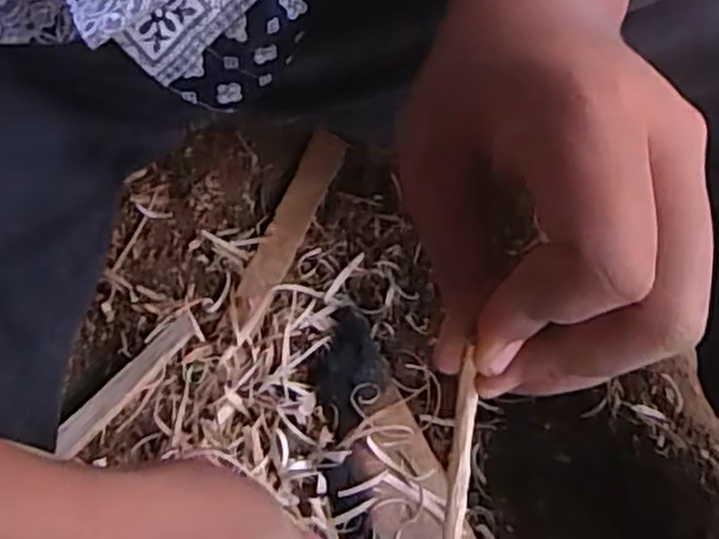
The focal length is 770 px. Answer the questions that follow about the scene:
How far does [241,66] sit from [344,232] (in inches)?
6.21

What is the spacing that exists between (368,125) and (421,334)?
12.9cm

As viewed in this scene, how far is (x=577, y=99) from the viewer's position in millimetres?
177

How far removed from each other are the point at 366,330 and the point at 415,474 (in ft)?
0.26

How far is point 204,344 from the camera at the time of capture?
0.42 meters

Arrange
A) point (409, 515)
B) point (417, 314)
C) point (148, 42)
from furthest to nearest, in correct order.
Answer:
point (417, 314)
point (409, 515)
point (148, 42)

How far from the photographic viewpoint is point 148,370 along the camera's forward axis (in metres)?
0.41

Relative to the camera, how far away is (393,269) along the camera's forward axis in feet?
1.44

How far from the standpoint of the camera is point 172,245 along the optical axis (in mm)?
438

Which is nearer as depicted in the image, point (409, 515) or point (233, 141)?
point (409, 515)

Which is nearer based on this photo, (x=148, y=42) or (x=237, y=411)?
(x=148, y=42)

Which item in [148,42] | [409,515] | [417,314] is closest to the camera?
[148,42]

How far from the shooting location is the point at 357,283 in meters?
0.44

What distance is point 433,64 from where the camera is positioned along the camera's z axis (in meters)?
0.24

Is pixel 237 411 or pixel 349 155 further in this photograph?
pixel 349 155

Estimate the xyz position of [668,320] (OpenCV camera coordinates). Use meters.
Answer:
(0.071, 0.012, 0.177)

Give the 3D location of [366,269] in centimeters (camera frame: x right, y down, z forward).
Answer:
(0.4, 0.0, 43.9)

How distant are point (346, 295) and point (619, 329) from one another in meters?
0.26

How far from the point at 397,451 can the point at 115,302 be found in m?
0.17

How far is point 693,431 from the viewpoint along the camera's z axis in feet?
1.53

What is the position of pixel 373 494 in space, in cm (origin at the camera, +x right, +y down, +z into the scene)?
(0.7, 11.5, 39.4)

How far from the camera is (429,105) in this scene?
23.5 cm

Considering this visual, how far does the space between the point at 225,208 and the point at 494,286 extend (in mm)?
281
